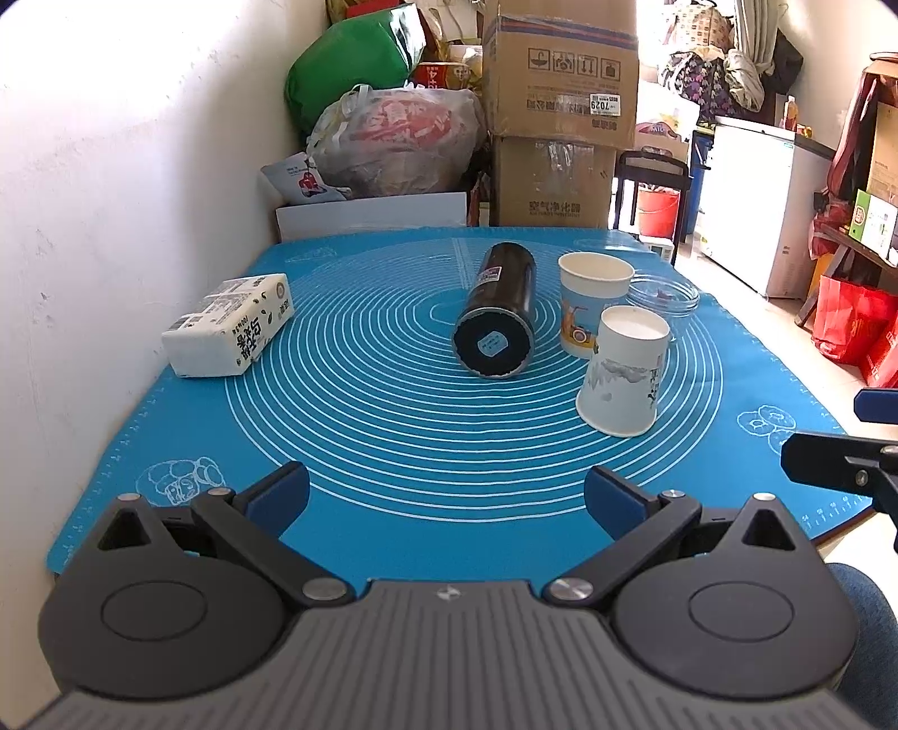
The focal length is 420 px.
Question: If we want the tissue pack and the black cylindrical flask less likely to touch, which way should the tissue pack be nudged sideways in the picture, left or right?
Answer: Left

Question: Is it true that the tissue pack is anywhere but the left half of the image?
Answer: No

